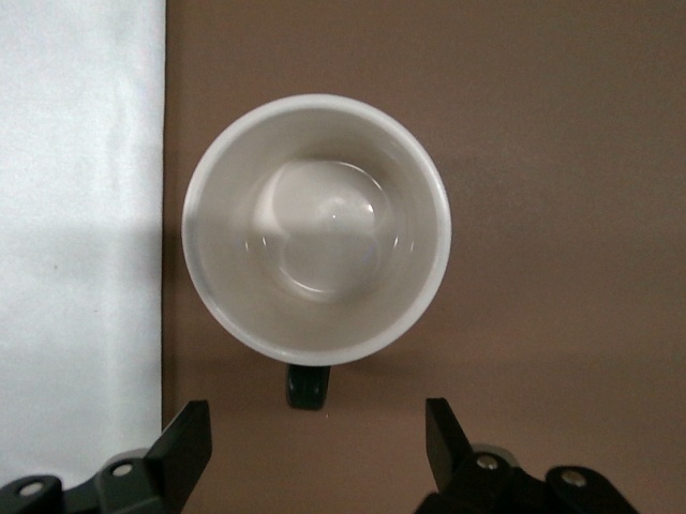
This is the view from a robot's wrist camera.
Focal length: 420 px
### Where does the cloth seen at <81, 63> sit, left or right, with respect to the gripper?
Left

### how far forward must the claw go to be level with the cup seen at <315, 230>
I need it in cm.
~7cm

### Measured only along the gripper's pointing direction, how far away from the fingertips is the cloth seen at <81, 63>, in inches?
~3in

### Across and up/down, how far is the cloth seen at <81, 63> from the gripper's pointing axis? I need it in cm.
13cm left and 16cm up

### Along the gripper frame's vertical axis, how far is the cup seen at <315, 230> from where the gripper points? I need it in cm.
7cm up

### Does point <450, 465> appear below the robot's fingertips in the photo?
Yes

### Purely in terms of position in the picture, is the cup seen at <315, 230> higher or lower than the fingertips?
Higher

